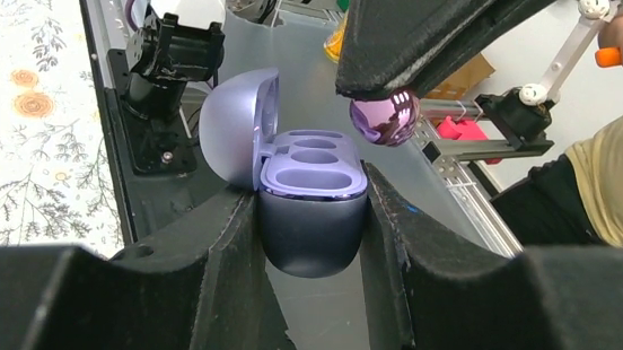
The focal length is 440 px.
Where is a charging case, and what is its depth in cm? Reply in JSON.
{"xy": [307, 176], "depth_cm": 10.9}
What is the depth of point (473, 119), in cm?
95.6
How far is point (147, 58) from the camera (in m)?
0.441
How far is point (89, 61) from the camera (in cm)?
54.7
